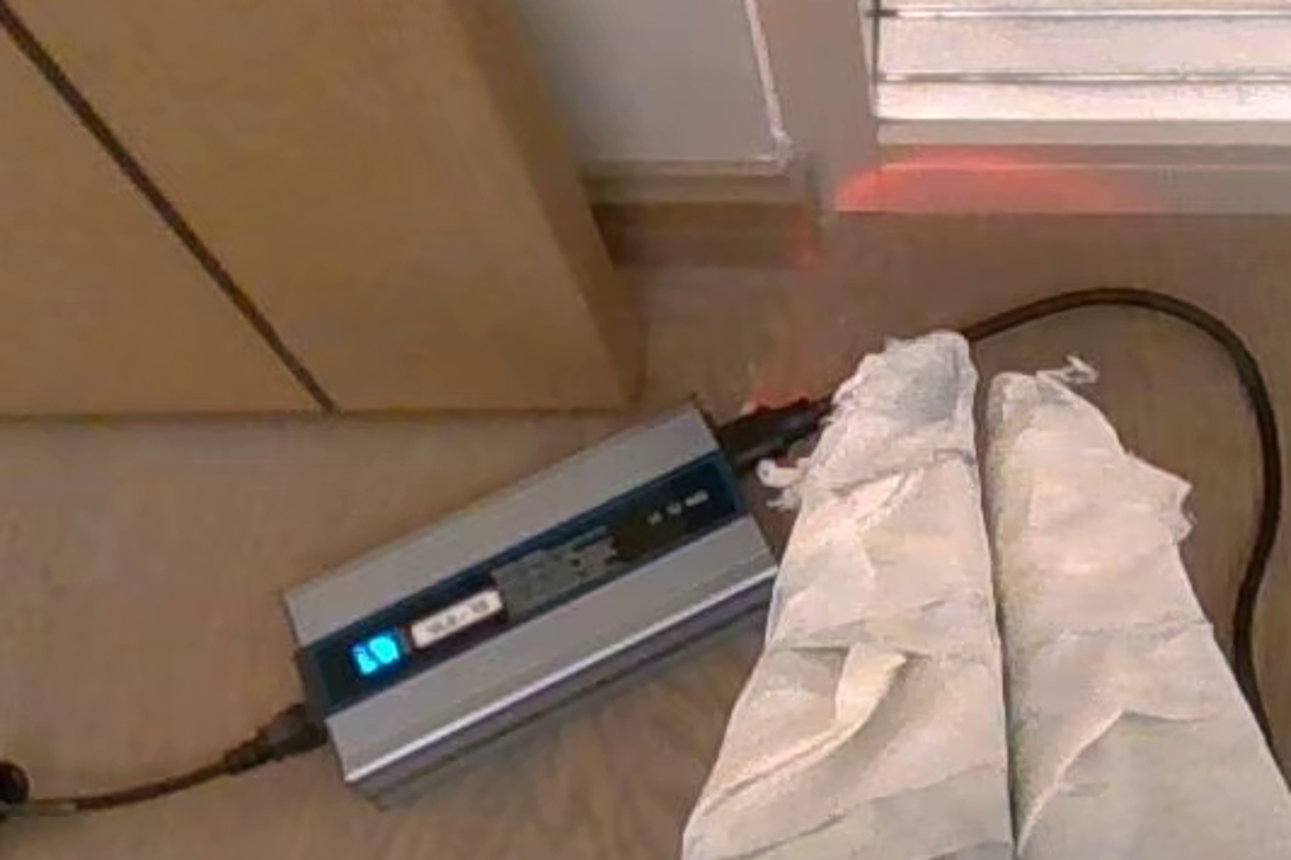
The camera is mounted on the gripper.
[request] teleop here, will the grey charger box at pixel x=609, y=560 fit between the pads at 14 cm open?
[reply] yep
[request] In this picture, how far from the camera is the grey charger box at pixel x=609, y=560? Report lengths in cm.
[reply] 75.6 cm
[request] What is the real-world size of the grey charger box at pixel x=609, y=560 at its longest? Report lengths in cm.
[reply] 22.3 cm
